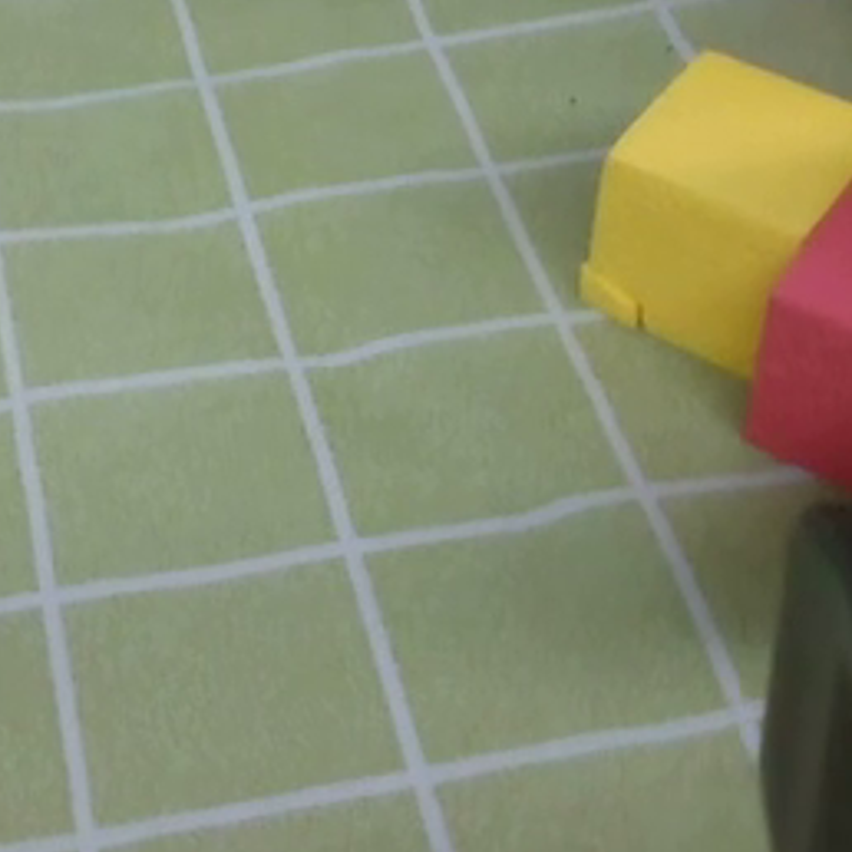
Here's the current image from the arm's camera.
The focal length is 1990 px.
**Question:** From which side should air be blown at the yellow cube near x=741, y=156 to move it toward the photo's middle, right or left?
**Answer:** right

**Question:** To centre the yellow cube near x=741, y=156 by trimming the frame, which side should I trim, right or left?
**Answer:** left

